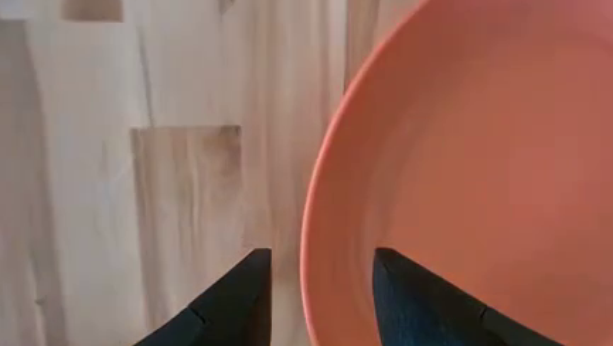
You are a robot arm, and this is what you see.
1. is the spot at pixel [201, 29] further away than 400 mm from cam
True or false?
False.
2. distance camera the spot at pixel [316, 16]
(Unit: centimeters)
18.9 cm.
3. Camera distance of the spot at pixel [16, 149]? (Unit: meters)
0.170 m.
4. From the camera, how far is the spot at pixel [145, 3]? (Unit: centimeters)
17.2 cm.
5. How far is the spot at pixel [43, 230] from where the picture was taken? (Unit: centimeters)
17.7 cm.
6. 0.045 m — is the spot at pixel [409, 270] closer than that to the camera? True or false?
False.
